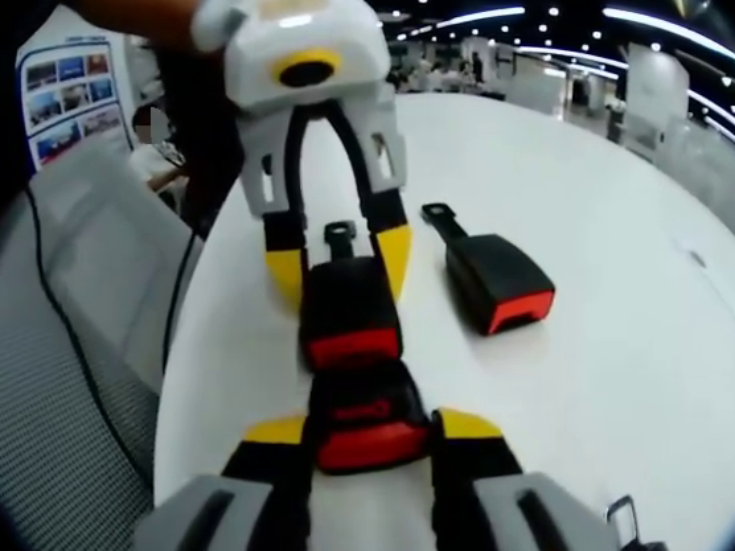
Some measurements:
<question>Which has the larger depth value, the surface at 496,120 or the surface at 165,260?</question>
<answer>the surface at 496,120</answer>
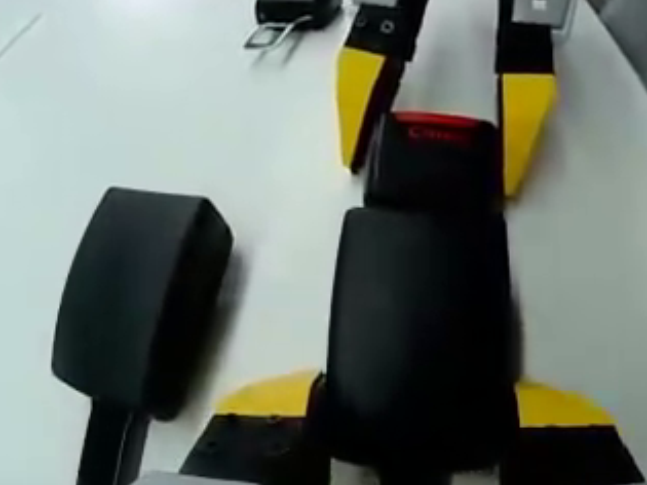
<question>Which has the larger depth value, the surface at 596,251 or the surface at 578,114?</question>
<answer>the surface at 578,114</answer>
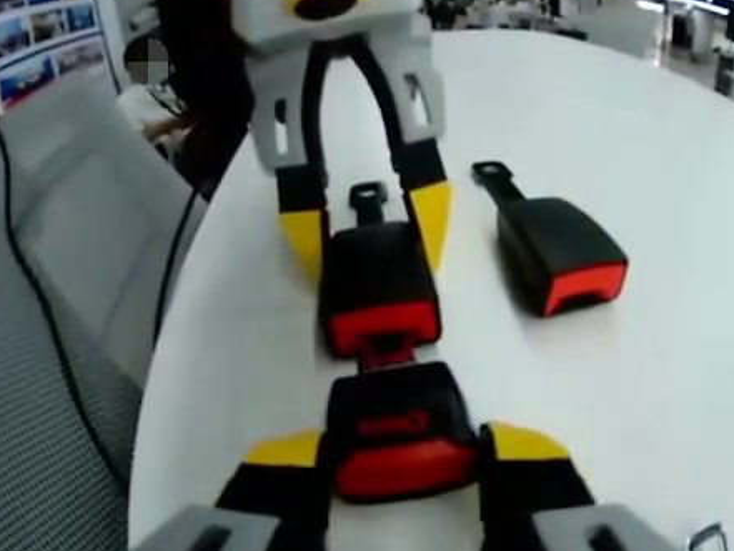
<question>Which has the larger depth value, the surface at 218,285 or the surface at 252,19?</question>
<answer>the surface at 218,285</answer>
